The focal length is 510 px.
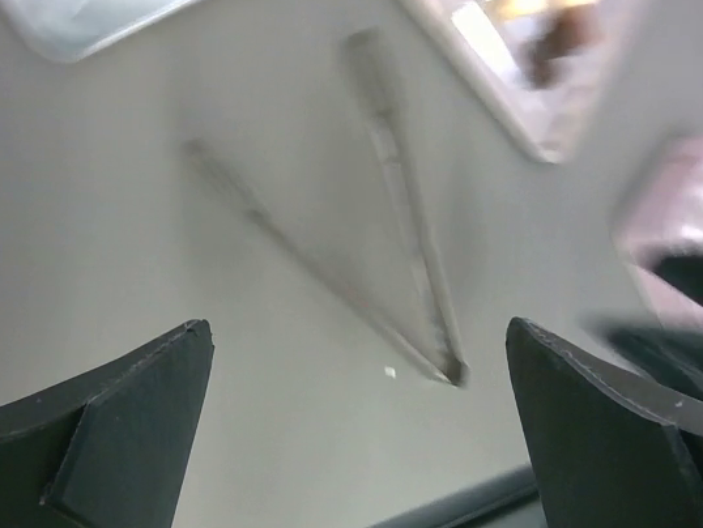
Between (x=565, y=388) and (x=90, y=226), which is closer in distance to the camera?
(x=565, y=388)

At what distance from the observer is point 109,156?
0.284 meters

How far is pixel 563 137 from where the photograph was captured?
1.591ft

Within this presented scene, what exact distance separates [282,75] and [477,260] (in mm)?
220

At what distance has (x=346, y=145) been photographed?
1.196ft

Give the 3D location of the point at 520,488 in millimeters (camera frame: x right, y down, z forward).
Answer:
(163, 216, 487)

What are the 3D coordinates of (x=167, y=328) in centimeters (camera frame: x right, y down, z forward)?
(-11.0, 3.9, 30.5)

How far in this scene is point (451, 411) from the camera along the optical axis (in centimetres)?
43.0

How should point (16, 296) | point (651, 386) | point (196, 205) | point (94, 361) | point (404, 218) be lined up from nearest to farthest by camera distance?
point (651, 386) → point (16, 296) → point (94, 361) → point (196, 205) → point (404, 218)

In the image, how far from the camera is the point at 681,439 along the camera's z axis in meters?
0.067

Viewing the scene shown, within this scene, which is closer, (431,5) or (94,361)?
(94,361)

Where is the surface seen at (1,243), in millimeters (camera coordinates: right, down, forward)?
(-179, -10, 260)

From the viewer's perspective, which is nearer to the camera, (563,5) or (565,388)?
(565,388)

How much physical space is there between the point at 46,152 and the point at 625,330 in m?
0.316

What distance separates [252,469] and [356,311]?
12.9 cm

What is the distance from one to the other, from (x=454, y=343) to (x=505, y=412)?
9.7cm

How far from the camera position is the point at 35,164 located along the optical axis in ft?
0.873

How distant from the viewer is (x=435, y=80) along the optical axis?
1.328 feet

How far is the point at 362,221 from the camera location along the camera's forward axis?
374mm

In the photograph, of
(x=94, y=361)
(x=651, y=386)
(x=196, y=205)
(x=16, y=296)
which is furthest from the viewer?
(x=196, y=205)

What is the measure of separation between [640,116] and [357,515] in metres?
0.506

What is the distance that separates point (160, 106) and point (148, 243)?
80 millimetres

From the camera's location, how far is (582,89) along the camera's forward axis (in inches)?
19.73
